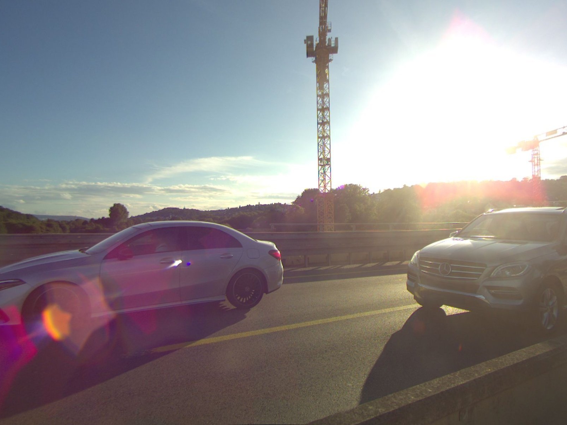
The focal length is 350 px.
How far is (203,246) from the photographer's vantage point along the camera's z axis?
5.81 metres

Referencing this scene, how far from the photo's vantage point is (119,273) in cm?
482

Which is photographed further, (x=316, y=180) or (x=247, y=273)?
(x=316, y=180)

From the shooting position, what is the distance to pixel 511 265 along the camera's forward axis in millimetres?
5293

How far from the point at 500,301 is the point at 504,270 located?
47 centimetres

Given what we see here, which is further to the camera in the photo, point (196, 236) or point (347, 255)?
point (347, 255)

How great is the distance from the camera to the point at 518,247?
5.33 metres

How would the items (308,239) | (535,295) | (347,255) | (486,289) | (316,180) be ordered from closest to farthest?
(535,295) → (486,289) → (308,239) → (347,255) → (316,180)

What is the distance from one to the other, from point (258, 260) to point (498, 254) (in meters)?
3.76

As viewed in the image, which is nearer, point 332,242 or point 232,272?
point 232,272

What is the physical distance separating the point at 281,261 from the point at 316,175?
193 ft

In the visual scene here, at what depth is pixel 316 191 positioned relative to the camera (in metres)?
64.1

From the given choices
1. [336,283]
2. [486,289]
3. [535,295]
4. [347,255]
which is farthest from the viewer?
[347,255]

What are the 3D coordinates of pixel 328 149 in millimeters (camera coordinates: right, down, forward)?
(8173, -11024, 64154)

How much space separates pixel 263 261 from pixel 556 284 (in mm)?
4328

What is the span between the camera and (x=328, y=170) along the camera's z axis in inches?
2517

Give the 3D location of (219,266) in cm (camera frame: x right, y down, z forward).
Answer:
(-104, 84, 555)

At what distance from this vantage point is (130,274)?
486 centimetres

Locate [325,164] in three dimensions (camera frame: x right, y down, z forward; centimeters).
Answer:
(766, -839, 6375)

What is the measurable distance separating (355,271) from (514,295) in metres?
5.00

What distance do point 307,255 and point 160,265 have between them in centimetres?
269

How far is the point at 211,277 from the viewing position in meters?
5.47

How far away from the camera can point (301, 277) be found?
6.32 metres
